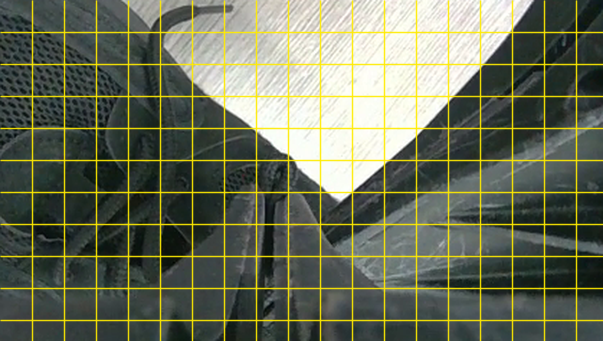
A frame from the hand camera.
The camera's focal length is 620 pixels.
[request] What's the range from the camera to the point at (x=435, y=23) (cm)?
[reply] 29.9
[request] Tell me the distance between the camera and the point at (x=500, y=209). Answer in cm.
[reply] 14.3
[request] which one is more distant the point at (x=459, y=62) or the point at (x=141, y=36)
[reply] point at (x=459, y=62)
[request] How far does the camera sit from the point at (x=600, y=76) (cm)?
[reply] 11.5
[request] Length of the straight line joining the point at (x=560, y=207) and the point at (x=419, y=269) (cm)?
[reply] 3.6
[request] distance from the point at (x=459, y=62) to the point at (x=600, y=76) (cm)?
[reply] 20.9
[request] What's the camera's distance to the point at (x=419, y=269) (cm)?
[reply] 15.5
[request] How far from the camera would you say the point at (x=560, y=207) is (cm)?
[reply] 14.2
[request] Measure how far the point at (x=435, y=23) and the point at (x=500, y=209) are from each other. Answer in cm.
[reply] 17.6
